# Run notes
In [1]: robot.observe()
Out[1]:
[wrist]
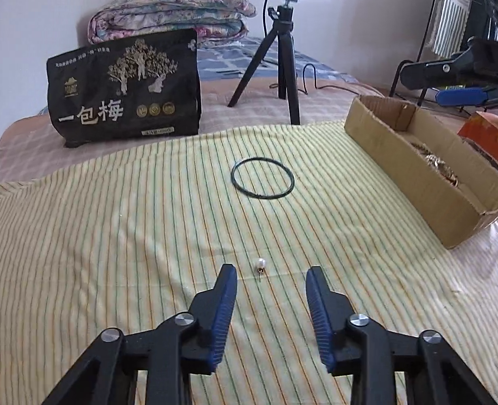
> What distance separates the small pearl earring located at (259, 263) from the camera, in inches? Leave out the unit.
7.4
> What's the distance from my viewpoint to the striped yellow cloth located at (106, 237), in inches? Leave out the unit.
7.8
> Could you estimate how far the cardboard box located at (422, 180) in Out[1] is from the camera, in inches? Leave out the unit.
9.0
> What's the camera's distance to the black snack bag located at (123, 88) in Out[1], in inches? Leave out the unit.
11.0
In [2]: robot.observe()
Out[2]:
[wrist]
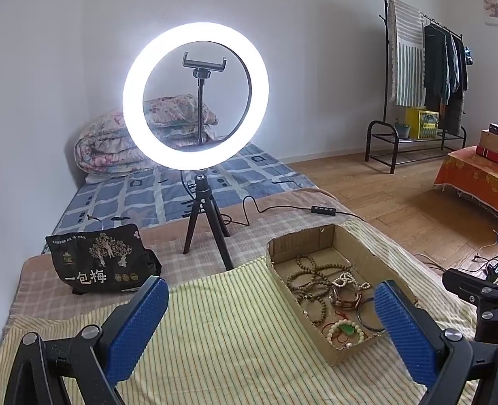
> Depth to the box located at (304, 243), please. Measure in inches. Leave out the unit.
19.7
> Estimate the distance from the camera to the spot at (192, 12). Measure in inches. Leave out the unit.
49.4
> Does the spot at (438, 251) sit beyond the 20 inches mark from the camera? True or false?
true
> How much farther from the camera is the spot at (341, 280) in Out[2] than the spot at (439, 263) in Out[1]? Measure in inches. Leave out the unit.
8.5
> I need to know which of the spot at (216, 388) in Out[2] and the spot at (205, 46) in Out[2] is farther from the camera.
spot at (205, 46) in Out[2]
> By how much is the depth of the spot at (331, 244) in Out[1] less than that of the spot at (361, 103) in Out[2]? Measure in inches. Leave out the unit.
69.2
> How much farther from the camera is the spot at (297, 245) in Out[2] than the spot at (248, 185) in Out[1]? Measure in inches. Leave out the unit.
9.3
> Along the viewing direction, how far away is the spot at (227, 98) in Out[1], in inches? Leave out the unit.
17.3
